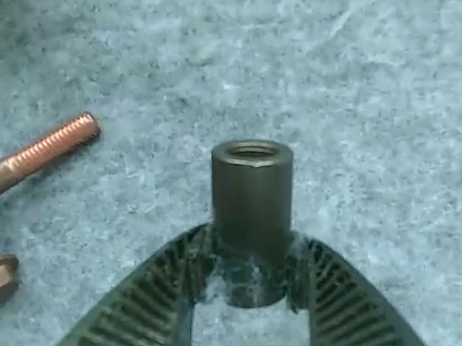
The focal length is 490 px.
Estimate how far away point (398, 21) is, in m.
0.157
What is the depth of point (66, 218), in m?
0.169
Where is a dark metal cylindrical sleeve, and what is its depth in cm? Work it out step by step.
Pixel: (251, 170)
Endpoints: (252, 141), (252, 306)
Span in pixels = 306 - 141 = 165 px
Real span ≈ 3.8 cm
Distance from the camera = focal length × real span / span in pixels = 490 × 3.8 / 165 = 11.3 cm
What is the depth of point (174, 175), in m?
0.165
